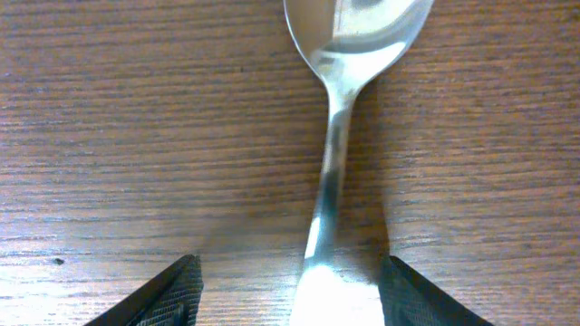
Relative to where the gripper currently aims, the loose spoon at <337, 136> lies 0.016 m to the right and 0.040 m up.
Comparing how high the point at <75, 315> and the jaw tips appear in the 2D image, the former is lower.
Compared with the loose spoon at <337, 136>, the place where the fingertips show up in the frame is lower.
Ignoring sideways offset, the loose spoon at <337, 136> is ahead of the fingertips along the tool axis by 0.015 m.
